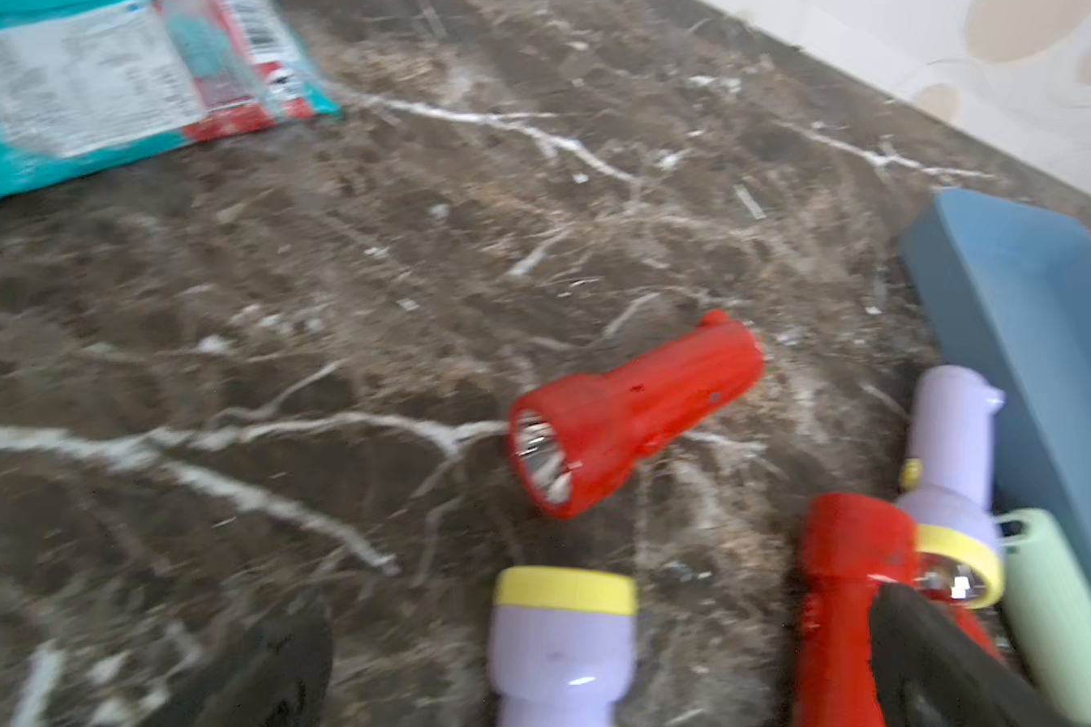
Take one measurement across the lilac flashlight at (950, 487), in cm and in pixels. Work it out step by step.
Actual span ≈ 12.1 cm
Opposite edges: (950, 596), (951, 365)
Apparent span = sqrt((951 - 950)^2 + (596 - 365)^2) = 231 px
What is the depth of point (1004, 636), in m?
0.281
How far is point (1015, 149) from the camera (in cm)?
59.8
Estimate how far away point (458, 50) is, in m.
0.313
